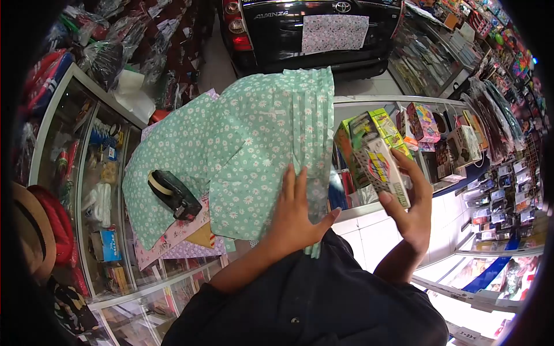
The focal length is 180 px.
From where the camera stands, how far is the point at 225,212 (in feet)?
1.334

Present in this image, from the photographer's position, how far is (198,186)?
0.437m

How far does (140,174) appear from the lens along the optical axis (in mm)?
435

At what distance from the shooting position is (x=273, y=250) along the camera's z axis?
0.281 metres

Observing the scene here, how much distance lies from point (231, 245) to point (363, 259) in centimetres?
135.9

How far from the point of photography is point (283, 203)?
33.6cm

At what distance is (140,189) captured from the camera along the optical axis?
0.426 meters

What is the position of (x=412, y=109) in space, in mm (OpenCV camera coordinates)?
(380, -178, 398)

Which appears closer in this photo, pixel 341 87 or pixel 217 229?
pixel 217 229

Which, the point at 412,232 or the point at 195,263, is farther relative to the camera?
the point at 195,263

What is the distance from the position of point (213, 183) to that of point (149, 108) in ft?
2.474

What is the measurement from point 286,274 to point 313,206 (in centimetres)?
14.6

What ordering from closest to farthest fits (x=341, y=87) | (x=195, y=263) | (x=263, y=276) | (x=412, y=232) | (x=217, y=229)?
(x=412, y=232) < (x=263, y=276) < (x=217, y=229) < (x=195, y=263) < (x=341, y=87)

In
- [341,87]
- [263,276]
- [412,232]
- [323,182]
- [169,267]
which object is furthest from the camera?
[341,87]

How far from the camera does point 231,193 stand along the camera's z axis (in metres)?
0.410

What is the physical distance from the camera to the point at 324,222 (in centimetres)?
30.0

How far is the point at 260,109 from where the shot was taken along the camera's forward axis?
406 mm

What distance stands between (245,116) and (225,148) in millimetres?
93

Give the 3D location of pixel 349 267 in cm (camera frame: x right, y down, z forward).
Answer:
(13.9, 20.5, 31.4)

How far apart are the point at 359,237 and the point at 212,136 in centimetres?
142.4

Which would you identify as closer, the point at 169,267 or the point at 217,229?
the point at 217,229

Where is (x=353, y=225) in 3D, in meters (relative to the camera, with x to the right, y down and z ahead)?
(0.602, 0.476, 1.381)

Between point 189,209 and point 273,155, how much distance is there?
0.250 metres
